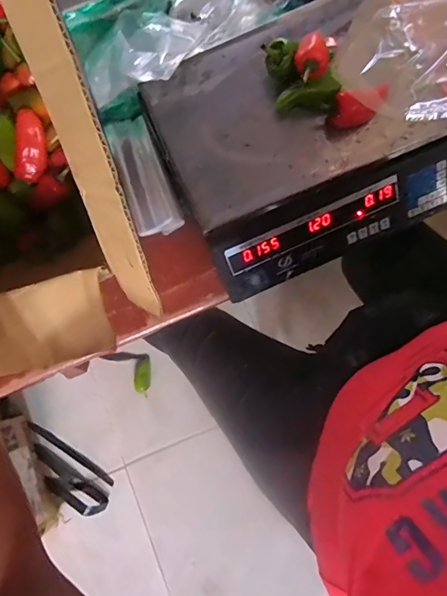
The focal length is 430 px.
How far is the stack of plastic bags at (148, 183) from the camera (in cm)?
63.3
